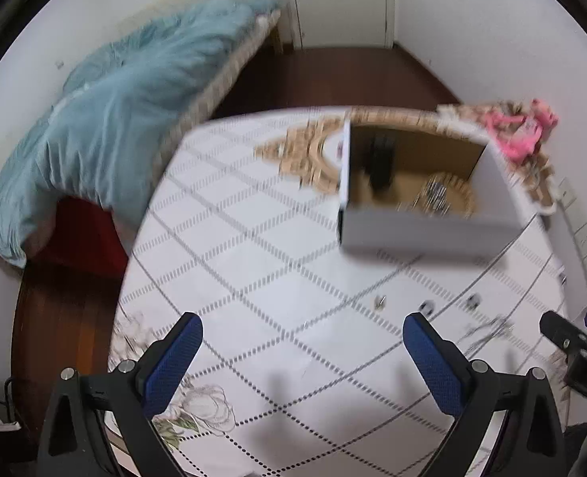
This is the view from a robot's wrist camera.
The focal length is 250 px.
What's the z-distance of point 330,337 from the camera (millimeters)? 198 millimeters
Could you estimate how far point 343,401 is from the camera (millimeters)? 167 millimeters
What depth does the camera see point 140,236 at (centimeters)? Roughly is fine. 28 centimeters
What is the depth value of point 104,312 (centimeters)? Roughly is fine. 74 centimeters
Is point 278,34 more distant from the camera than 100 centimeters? Yes
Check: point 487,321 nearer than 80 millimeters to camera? No
